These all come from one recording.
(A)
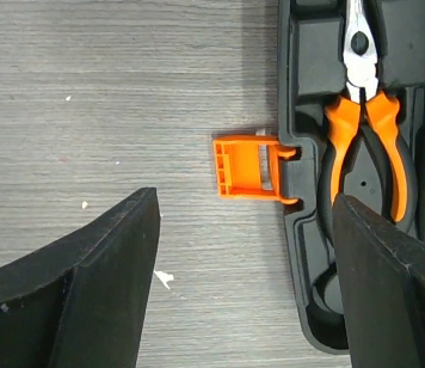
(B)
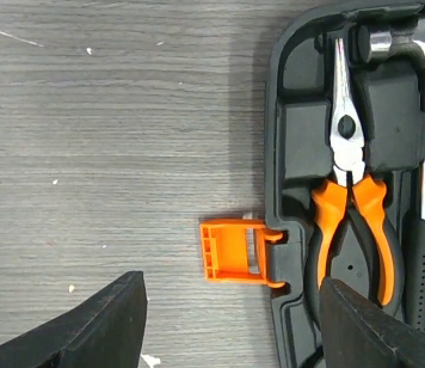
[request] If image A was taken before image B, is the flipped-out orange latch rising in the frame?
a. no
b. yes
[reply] a
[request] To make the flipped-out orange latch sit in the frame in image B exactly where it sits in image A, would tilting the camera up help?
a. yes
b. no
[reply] b
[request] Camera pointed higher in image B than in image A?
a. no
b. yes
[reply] b
